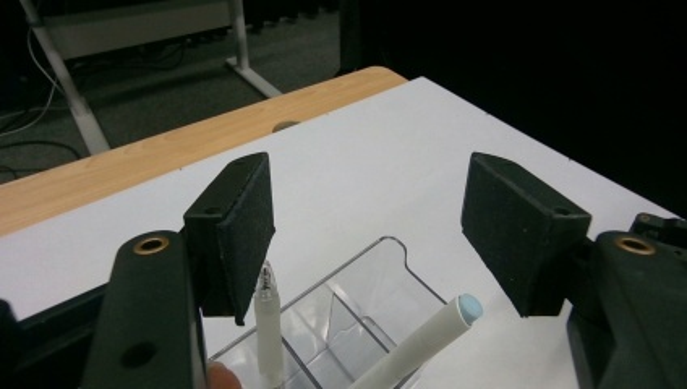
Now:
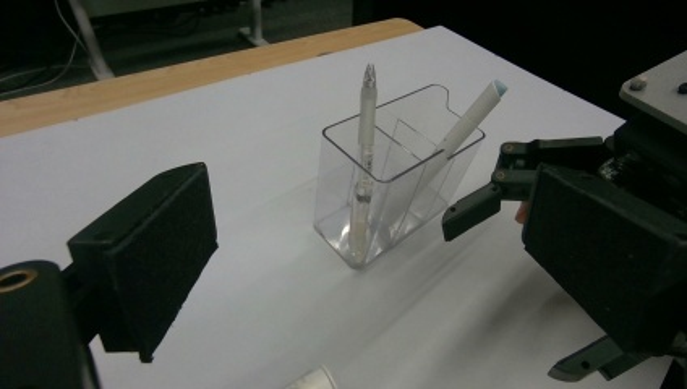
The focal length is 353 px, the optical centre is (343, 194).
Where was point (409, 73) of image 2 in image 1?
[381, 149]
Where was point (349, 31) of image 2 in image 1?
[315, 88]
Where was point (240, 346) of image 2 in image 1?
out of view
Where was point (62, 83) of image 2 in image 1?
[39, 127]
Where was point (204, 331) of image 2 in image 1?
out of view
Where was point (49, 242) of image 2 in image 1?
out of view
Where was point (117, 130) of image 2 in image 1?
out of view
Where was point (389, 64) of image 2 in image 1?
[359, 136]
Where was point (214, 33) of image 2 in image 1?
[201, 64]
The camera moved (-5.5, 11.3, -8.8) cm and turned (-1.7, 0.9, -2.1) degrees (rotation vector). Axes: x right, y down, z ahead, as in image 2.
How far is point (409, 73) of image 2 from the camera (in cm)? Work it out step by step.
Match in image 1: (381, 149)
Lens distortion: small
With the camera's turn undone = (381, 149) rotated by (1.7, -0.9, 2.1) degrees = (377, 140)
Shift in y = 140 - 73 = 67 px
Pixels from centre = 140 - 194 = -54 px
Depth = (focal length · move down - pixels from centre · move ahead) / shift = (353 · 11.3 - (-54) · (-8.8)) / 67 = (3988.9 - 475.2) / 67 = 3513.7 / 67 = 52.4 cm
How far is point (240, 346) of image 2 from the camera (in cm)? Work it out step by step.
Match in image 1: out of view, so can't triangulate
Estimated depth ≈ 23.5 cm
